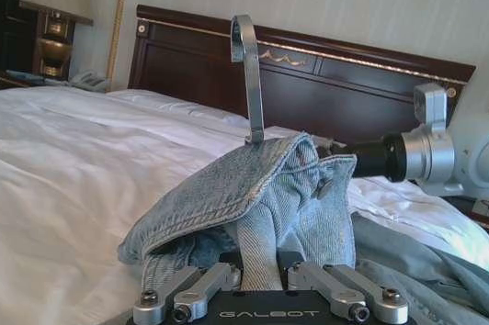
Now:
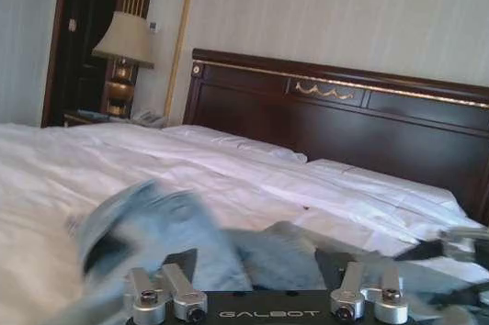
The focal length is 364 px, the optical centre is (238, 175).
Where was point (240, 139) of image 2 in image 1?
[190, 104]
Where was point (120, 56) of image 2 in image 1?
[53, 9]
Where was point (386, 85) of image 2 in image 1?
[338, 53]
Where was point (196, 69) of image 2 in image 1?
[141, 28]
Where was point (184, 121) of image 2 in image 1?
[129, 85]
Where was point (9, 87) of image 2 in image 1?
out of view
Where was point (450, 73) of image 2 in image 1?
[398, 43]
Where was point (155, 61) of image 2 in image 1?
[94, 16]
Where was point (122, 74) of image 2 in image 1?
[57, 30]
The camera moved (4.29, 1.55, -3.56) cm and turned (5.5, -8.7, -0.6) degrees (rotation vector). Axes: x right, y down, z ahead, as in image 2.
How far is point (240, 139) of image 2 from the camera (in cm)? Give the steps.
In image 1: (190, 104)
Lens distortion: small
Without the rotation = (190, 104) rotated by (-5.5, 8.7, 0.6) degrees = (246, 140)
Parallax in x = 246 - 240 = 6 px, too small to triangulate
Depth ≈ 213.6 cm
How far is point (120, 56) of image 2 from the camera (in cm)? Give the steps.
In image 1: (53, 9)
Lens distortion: small
Without the rotation = (53, 9) rotated by (-5.5, 8.7, 0.6) degrees = (125, 57)
Parallax in x = 125 - 120 = 5 px, too small to triangulate
Depth ≈ 245.7 cm
